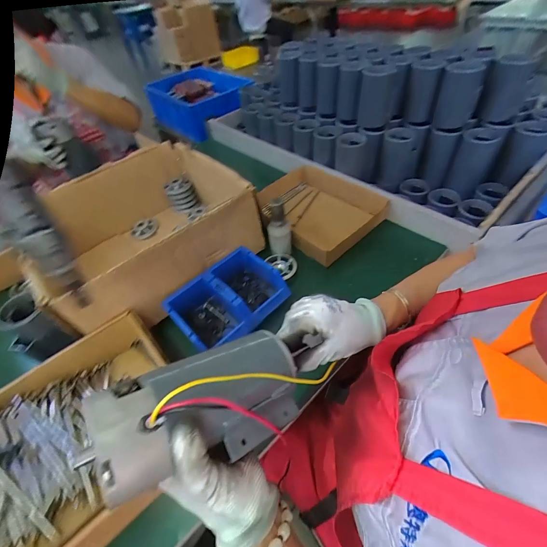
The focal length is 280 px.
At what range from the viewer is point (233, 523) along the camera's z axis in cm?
22.5

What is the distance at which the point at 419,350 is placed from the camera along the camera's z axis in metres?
0.281

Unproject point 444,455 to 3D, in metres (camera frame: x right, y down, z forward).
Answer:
(0.110, 0.117, 0.183)

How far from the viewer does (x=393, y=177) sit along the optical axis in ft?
2.776

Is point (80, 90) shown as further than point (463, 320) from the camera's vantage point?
Yes

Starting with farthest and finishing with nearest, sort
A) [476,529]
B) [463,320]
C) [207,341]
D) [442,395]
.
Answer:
[207,341], [463,320], [442,395], [476,529]

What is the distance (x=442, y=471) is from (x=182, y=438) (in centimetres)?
17.2

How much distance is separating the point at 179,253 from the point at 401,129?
0.680m

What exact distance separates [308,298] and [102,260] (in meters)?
0.604

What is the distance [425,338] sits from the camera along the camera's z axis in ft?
0.962

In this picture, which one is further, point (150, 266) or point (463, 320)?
point (150, 266)

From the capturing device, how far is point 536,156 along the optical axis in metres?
0.792

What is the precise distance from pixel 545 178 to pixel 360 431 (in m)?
0.862

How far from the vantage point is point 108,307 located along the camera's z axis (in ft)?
1.701

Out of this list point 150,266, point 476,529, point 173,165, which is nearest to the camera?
point 476,529

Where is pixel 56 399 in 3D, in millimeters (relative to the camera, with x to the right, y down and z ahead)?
(-346, 200, 452)

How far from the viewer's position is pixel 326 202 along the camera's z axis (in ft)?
2.464

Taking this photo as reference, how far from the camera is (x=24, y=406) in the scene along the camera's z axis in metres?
0.440

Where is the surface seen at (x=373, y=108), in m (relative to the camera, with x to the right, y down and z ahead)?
(0.300, -0.497, 0.852)

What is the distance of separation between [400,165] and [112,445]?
89.2 centimetres

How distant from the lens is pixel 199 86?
54.05 inches

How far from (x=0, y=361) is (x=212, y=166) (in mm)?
628

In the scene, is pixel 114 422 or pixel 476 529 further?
pixel 114 422
